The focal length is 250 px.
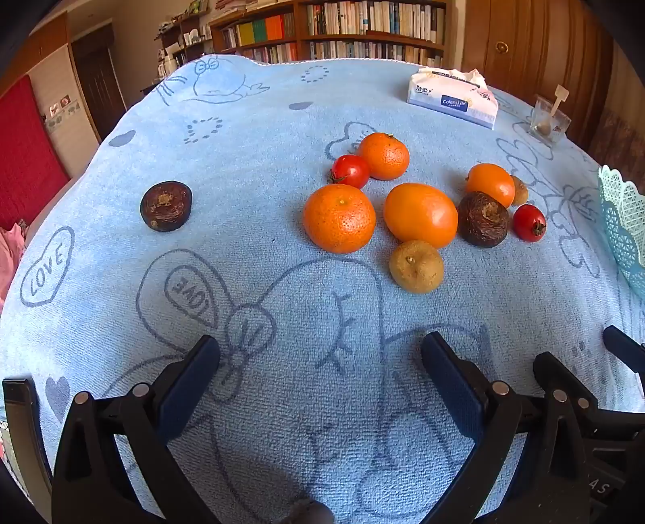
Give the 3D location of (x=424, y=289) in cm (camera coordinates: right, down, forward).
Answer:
(5.1, 1.1, 11.3)

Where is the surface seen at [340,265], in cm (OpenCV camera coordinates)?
(1.1, 0.0, 13.4)

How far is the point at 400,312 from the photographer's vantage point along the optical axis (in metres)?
0.12

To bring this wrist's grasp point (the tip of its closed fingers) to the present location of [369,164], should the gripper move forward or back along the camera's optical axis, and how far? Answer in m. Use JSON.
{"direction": "forward", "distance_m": 0.034}

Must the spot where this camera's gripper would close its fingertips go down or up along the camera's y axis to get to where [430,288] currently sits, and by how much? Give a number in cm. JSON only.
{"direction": "up", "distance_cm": 2.4}

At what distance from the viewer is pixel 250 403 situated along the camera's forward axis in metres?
0.09

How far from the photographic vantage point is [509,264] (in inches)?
5.07

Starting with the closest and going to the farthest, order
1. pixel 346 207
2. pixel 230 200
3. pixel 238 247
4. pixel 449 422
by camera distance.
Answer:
pixel 449 422 → pixel 346 207 → pixel 238 247 → pixel 230 200

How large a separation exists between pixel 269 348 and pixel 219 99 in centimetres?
36.3

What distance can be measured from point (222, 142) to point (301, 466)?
27.2 centimetres

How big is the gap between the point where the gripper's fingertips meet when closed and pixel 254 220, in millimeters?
81

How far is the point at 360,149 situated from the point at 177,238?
14.6 cm

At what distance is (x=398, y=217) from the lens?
4.93 inches

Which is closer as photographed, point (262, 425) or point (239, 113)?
point (262, 425)

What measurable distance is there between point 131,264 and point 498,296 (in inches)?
9.42

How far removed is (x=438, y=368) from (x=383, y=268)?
0.204ft

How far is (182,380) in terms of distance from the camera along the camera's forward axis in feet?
0.23

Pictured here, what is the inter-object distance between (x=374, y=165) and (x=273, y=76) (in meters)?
0.36

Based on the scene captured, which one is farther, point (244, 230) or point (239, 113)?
point (239, 113)

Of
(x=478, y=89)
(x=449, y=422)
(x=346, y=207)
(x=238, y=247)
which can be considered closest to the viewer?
(x=449, y=422)

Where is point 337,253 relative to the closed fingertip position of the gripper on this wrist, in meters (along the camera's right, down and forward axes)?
(0.010, -0.042, 0.008)

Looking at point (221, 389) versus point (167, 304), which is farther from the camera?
point (167, 304)

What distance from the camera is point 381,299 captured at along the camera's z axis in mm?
122

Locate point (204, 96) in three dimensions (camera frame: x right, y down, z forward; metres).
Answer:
(-0.170, -0.250, 0.272)

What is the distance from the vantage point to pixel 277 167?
0.19 meters

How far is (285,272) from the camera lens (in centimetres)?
13.2

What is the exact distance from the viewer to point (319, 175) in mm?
180
